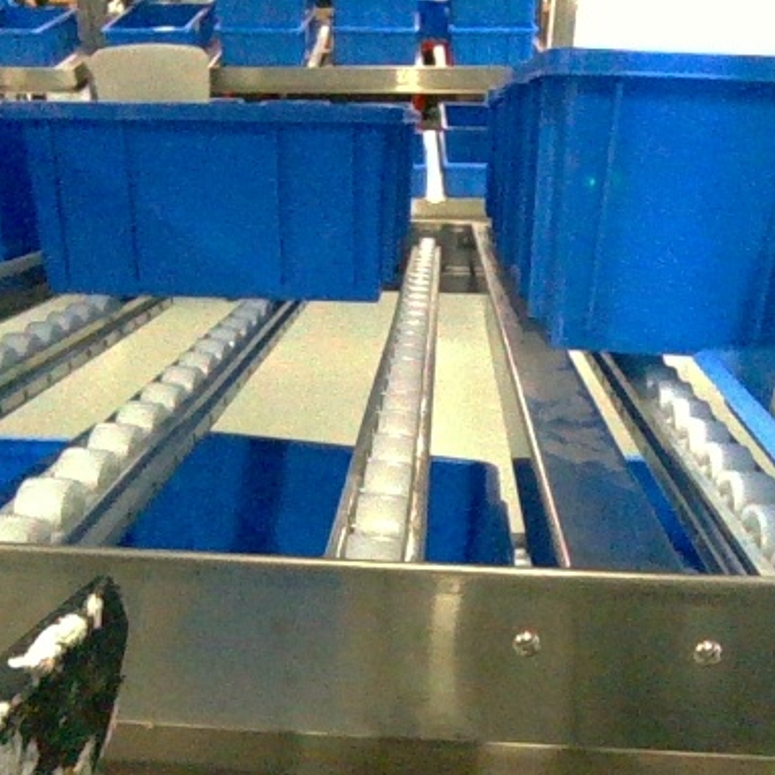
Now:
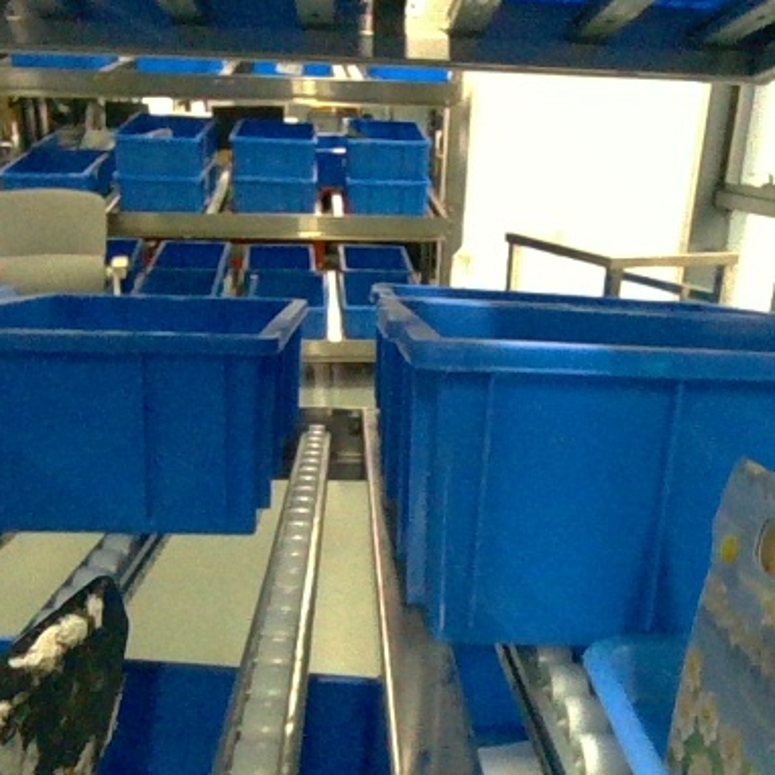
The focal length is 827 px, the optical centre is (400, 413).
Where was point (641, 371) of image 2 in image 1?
[766, 77]
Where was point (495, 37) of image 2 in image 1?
out of view
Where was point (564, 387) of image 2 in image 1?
[689, 96]
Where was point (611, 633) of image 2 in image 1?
[720, 341]
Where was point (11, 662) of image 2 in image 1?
on the gripper
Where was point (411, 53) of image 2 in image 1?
out of view
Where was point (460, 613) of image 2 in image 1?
[580, 320]
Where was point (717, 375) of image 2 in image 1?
out of view
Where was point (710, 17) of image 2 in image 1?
out of view
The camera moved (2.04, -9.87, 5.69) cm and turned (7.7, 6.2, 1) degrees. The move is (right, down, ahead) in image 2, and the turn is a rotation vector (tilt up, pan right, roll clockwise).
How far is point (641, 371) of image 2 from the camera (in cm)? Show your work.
In image 1: (766, 77)
Lens distortion: small
With the camera's turn undone = (766, 77) rotated by (-7.7, -6.2, -1) degrees = (646, 206)
Shift in y = 206 - 371 = -165 px
Pixels from centre = 206 - 413 = -207 px
Depth = (focal length · move down - pixels from centre · move ahead) / shift = (827 · (-9.87) - (-207) · 5.69) / (-165) = (-8162.49 - (-1177.83)) / (-165) = -6984.66 / (-165) = 42.3 cm
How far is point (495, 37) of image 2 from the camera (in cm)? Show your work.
In image 1: out of view, so can't triangulate
Depth ≈ 91.5 cm
